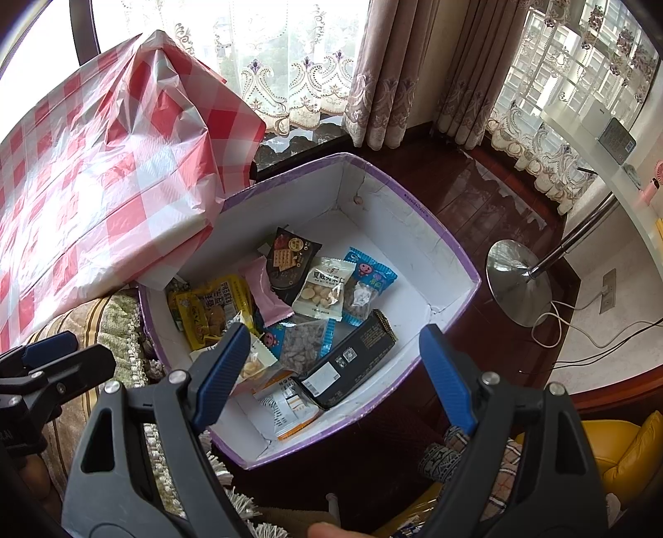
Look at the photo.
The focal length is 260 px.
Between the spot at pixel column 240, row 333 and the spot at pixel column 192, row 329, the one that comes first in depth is the spot at pixel column 240, row 333.
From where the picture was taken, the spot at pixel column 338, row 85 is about 97.8 centimetres away.
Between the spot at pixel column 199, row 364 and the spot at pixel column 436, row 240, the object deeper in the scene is the spot at pixel column 436, row 240.
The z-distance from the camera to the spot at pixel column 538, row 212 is 123.7 centimetres.
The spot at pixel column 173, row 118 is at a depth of 23.7 centimetres.
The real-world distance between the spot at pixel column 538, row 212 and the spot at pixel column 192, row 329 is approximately 181.1 centimetres.
